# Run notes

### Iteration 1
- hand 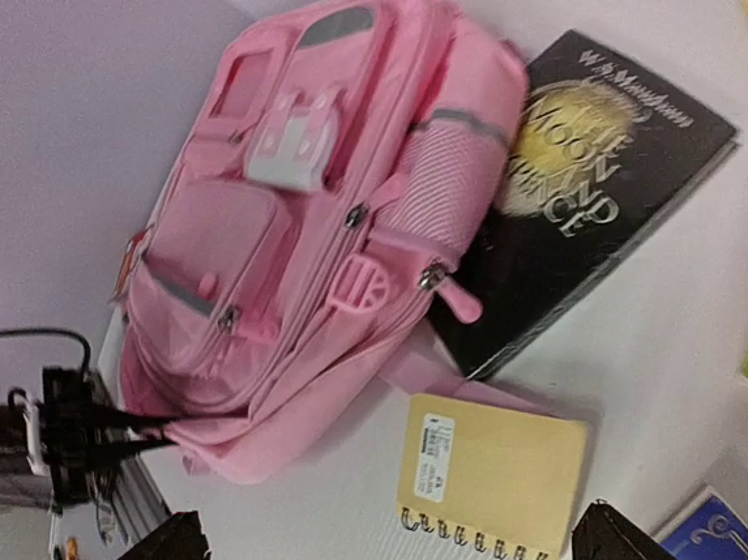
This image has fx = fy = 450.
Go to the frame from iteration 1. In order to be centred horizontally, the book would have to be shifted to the left.

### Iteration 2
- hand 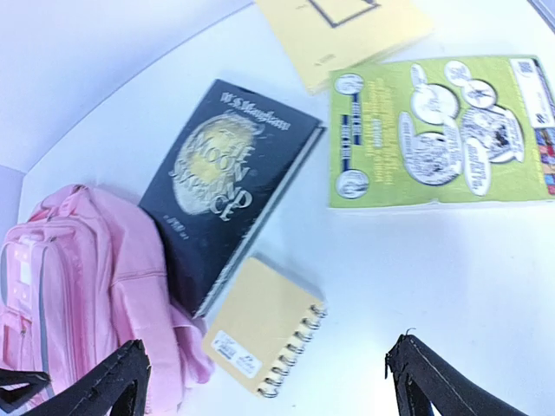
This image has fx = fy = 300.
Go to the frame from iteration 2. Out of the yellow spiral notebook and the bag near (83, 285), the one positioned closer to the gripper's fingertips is the yellow spiral notebook.
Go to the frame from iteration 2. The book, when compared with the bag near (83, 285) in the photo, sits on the right.
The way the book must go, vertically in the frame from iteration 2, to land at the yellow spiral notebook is down.
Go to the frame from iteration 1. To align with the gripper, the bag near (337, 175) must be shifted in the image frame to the right.
